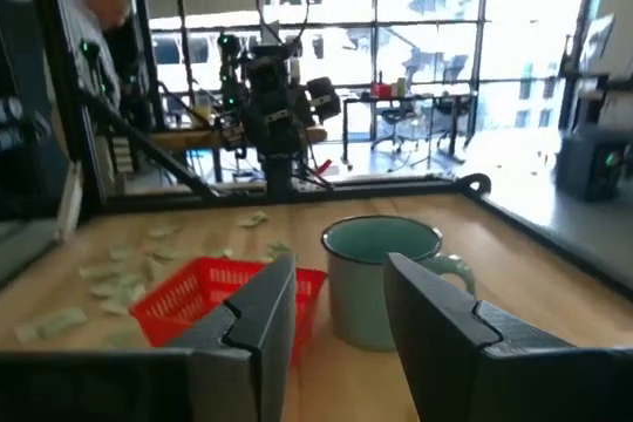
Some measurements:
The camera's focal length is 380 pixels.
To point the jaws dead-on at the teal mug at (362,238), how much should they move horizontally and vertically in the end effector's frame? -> Aligning the claw with the teal mug at (362,238) in the end effector's frame takes 4.2 centimetres to the right and 11.6 centimetres down.
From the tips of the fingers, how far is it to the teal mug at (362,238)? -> The fingertips are 30.0 centimetres from the teal mug at (362,238).
